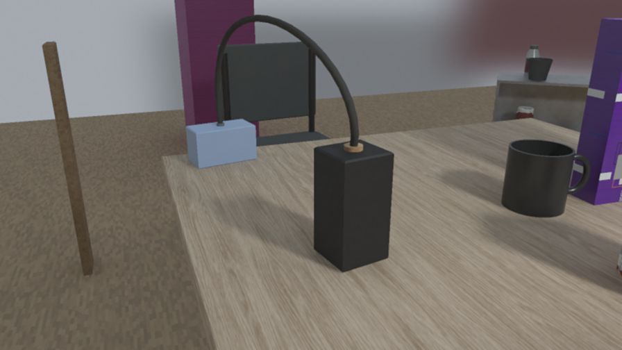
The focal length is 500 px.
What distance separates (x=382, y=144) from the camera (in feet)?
3.490

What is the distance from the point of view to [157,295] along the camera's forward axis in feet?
6.003

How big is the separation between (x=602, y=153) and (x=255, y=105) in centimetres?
152.6

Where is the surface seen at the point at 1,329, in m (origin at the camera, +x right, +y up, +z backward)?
(-1.023, -0.510, -1.646)

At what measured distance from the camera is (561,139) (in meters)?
1.090

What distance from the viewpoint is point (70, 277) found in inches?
76.72

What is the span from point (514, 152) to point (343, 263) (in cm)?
32.2

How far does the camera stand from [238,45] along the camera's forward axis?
1975 mm

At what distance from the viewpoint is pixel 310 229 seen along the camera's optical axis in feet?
2.225

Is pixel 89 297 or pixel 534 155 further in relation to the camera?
pixel 89 297

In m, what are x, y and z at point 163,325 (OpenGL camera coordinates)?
(-0.492, -0.501, -1.664)

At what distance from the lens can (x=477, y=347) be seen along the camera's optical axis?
0.451 m

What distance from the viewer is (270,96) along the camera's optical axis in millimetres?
2095

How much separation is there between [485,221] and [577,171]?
19.7 cm

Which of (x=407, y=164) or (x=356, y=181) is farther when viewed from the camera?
(x=407, y=164)

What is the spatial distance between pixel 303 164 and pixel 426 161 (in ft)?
0.776

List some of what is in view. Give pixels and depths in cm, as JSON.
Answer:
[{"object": "mug", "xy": [540, 177], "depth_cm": 69.3}]

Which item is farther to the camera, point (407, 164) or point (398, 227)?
point (407, 164)
